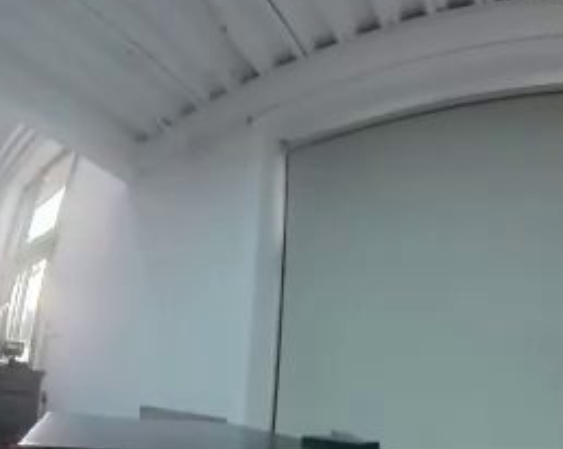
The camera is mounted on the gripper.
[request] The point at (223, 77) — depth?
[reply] 2.32 metres
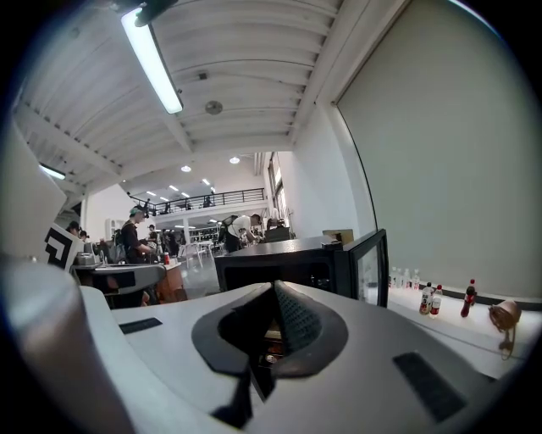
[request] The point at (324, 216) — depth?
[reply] 1.81 metres
